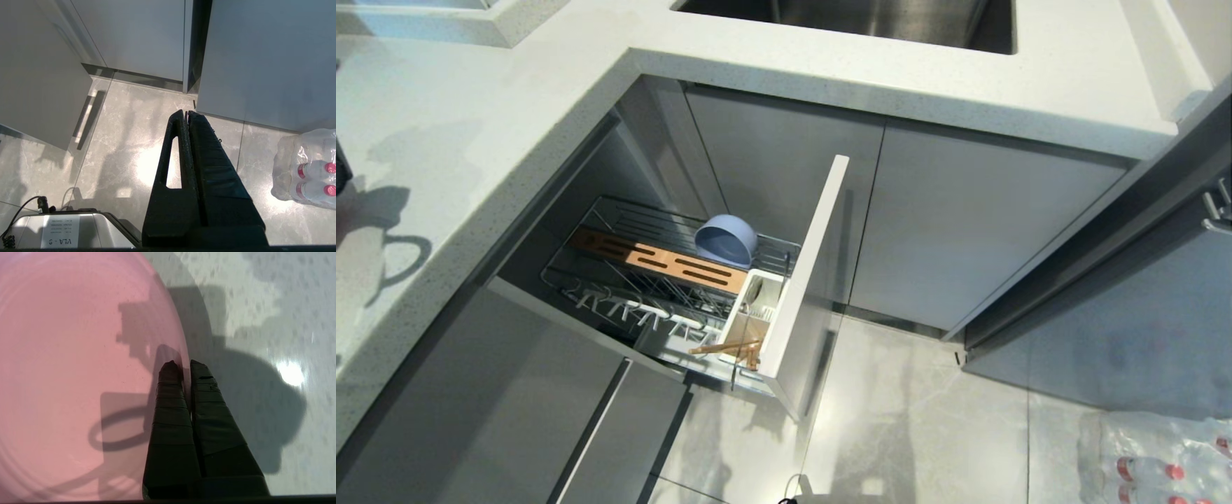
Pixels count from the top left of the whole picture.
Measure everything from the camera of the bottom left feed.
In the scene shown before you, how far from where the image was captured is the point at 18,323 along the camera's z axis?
168 millimetres

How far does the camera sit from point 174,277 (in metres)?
0.148

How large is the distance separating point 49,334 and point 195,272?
0.363 ft

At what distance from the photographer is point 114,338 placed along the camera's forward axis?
152 mm

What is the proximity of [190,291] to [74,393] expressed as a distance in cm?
10.7

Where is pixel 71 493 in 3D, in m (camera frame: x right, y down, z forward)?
(-0.069, 0.083, 0.160)

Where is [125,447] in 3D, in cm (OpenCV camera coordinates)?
(-2.9, 4.7, 15.4)

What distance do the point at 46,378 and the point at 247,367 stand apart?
0.469ft

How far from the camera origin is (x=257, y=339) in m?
0.137

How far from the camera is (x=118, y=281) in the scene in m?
0.144

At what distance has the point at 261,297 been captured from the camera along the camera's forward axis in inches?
5.28

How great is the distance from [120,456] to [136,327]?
8.7 cm

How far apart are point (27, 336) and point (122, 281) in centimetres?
8.6

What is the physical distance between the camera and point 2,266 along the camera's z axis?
6.07 inches

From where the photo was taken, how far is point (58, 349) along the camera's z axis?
164 mm

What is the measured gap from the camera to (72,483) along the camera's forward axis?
0.530ft

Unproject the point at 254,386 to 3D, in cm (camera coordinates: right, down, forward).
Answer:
(5.3, 0.5, 14.1)

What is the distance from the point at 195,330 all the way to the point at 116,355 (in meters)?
0.055
